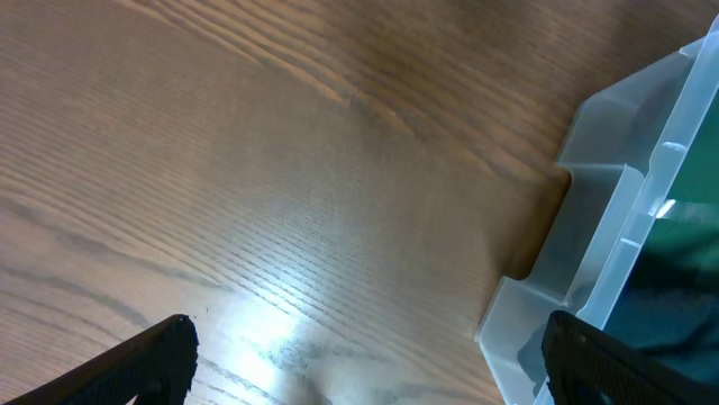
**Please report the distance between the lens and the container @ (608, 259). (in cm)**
18.8

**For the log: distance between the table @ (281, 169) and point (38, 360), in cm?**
26.3

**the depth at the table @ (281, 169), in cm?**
30.2

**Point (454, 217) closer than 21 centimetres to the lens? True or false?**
false

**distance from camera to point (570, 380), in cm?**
7.8

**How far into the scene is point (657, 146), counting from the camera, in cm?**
17.6

